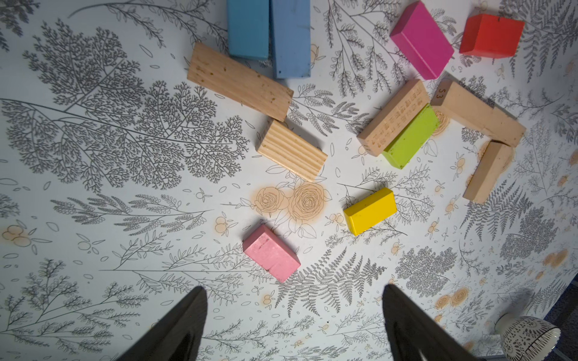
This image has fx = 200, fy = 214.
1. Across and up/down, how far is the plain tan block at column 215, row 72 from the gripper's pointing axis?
Left: 5.4 cm, then up: 8.7 cm.
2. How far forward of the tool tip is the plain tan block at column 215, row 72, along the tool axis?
9.7 cm.
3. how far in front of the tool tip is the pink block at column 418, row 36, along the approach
14.8 cm.
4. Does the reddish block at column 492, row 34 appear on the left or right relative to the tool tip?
Right.
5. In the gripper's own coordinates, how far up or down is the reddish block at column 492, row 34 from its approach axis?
Up: 11.7 cm.
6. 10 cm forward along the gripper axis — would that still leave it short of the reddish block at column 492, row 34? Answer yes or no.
Yes.
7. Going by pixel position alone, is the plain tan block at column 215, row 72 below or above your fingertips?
Above.
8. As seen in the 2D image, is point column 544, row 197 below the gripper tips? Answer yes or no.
No.
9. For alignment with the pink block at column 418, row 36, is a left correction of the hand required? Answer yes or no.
No.
